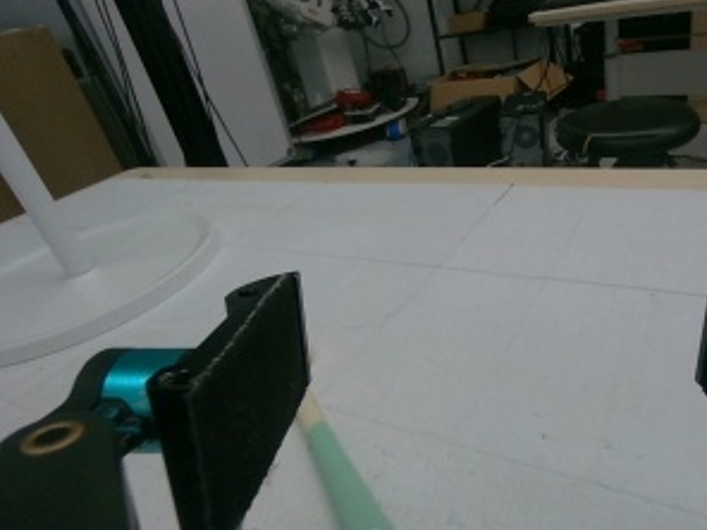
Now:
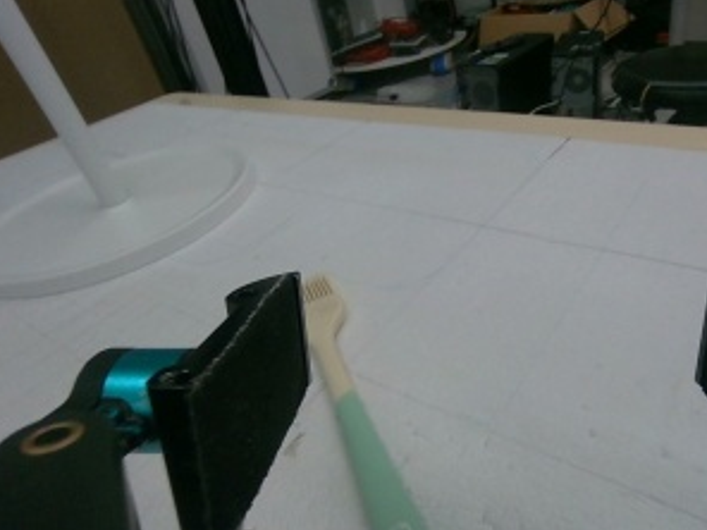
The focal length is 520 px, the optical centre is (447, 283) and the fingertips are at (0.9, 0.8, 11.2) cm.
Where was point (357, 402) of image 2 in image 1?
[327, 431]
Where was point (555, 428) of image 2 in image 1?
[510, 435]
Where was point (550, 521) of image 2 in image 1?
[509, 514]
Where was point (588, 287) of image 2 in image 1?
[535, 312]
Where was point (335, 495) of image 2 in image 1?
[311, 514]
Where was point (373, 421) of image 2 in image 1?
[343, 446]
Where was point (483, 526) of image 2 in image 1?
[449, 526]
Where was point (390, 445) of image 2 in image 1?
[360, 465]
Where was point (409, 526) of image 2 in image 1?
out of view
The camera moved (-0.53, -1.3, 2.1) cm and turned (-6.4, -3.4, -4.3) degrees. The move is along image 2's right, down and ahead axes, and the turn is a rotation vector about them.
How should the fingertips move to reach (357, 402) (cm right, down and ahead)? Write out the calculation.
Match in image 1: (327, 431)
Lens distortion: small
Corrected for the turn = (327, 431) rotated by (6.4, 3.4, 4.3) degrees = (353, 361)
Parallax in y = 361 - 402 = -41 px
Pixels from centre = 361 - 283 = 78 px
Depth = (focal length × move down - pixels from centre × move ahead) / parallax = (520 × (-1.3) - 78 × 2.1) / (-41) = (-676 - 163.8) / (-41) = -839.8 / (-41) = 20.5 cm
Right of the camera = (x - centre x) × depth / focal length = (357 - 447) × 20.5 / 520 = -3.5 cm
Down from the camera = (y - centre y) × depth / focal length = (402 - 283) × 20.5 / 520 = 4.7 cm
Offset = (right, down, depth) - fingertips = (-3.5, 4.7, 20.5) - (0.9, 0.8, 11.2) = (-4.4, 3.9, 9.3) cm
If I closed now, would that point be between the fingertips? no
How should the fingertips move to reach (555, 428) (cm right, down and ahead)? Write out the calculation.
Match in image 1: (510, 435)
Lens distortion: small
Corrected for the turn = (510, 435) rotated by (6.4, 3.4, 4.3) degrees = (530, 380)
Parallax in y = 380 - 428 = -48 px
Pixels from centre = 380 - 283 = 97 px
Depth = (focal length × move down - pixels from centre × move ahead) / parallax = (520 × (-1.3) - 97 × 2.1) / (-48) = (-676 - 203.7) / (-48) = -879.7 / (-48) = 18.3 cm
Right of the camera = (x - centre x) × depth / focal length = (555 - 447) × 18.3 / 520 = 3.8 cm
Down from the camera = (y - centre y) × depth / focal length = (428 - 283) × 18.3 / 520 = 5.1 cm
Offset = (right, down, depth) - fingertips = (3.8, 5.1, 18.3) - (0.9, 0.8, 11.2) = (2.9, 4.3, 7.1) cm
If I closed now, would that point be between the fingertips? no
